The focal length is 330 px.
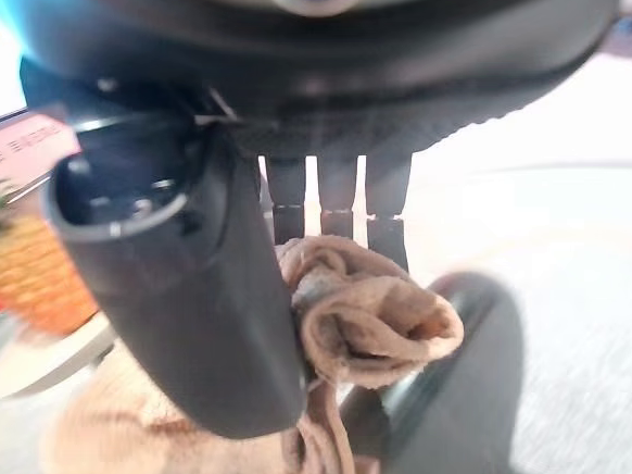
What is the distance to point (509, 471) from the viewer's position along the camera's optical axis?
0.11m

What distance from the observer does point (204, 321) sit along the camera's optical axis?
0.202 feet

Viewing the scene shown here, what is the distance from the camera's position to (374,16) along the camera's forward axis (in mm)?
42

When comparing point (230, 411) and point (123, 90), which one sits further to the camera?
point (230, 411)

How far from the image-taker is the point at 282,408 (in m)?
0.08

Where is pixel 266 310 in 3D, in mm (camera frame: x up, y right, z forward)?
(-16, -11, 70)

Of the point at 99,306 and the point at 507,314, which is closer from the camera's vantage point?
the point at 99,306

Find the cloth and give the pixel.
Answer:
[377,316]

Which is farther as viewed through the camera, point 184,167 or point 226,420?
point 226,420

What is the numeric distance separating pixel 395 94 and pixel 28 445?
365 mm

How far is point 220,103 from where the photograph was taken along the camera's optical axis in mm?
53

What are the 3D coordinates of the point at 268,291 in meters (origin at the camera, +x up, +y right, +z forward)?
(-0.012, -0.010, 0.071)

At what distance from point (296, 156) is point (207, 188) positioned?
0.082 feet

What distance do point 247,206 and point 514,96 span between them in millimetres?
50

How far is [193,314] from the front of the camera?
2.37 inches

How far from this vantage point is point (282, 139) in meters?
0.06

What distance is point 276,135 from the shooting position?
6.3 cm

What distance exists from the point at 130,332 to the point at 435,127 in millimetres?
69
